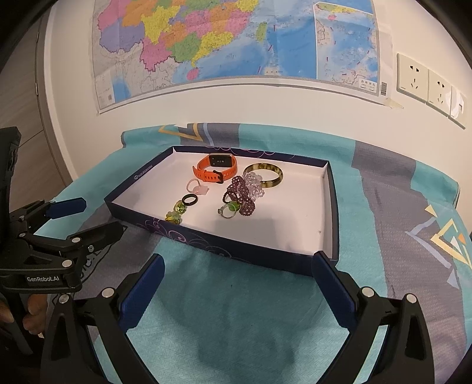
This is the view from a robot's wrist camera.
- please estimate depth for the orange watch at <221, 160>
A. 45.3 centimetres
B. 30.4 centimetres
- B.
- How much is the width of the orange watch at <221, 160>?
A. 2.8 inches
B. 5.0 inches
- A.
